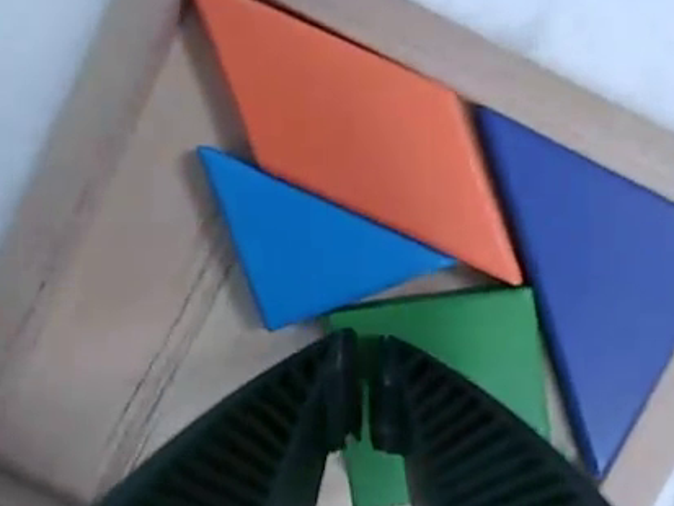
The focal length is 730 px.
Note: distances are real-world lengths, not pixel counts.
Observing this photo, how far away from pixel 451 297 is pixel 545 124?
32 millimetres

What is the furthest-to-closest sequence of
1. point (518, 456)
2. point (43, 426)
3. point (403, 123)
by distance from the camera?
point (43, 426)
point (403, 123)
point (518, 456)

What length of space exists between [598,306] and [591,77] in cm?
3.8

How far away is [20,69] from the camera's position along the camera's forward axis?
131 mm

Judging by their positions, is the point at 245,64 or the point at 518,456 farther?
the point at 245,64

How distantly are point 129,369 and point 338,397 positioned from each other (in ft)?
0.14

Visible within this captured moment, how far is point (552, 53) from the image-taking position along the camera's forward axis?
0.394 ft

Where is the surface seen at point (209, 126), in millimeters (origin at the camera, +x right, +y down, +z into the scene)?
(-21, -21, 127)

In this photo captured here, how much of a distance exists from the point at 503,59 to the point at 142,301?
74 mm

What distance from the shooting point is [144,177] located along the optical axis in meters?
0.13

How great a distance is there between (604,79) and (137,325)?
0.09m

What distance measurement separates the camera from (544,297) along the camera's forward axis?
0.386 feet

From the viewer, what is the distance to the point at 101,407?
13.5 centimetres

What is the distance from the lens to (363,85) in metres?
0.12

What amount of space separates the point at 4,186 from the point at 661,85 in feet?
0.37

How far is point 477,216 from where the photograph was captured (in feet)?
0.38

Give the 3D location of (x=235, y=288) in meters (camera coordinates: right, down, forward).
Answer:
(-0.018, 0.006, 0.130)

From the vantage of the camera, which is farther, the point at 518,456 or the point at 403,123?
the point at 403,123

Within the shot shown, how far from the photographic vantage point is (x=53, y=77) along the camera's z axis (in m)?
0.13

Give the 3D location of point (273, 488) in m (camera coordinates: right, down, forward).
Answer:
(-0.008, 0.029, 0.093)

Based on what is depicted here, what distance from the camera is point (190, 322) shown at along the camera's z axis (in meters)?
0.13

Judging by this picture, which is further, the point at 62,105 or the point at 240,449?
the point at 62,105

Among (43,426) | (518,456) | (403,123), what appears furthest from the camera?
(43,426)
